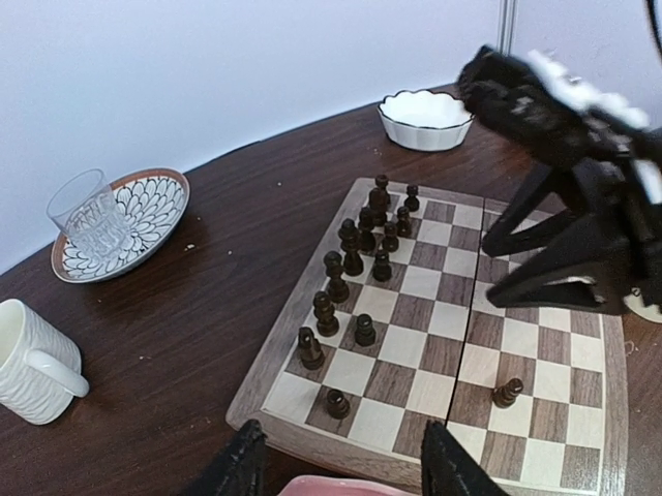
how far r the fingers from the white mug
In m, please. Tell me briefly.
Answer: About 0.259 meters from the white mug.
how far the scalloped bowl at column 440, row 131 from gripper fingers
In m, please. Answer in a sentence.
Answer: It's 0.415 meters.
How much left-right adjustment before the fingers are lined up with the dark brown pawn at column 327, row 322? In m, please. Reply in plain English.
Answer: 0.012 meters left to line up with the dark brown pawn at column 327, row 322.
find the forward offset of the dark brown pawn at column 327, row 322 from the fingertips along the tool axis
In m, please. Tell me briefly.
Answer: 0.145 meters more.
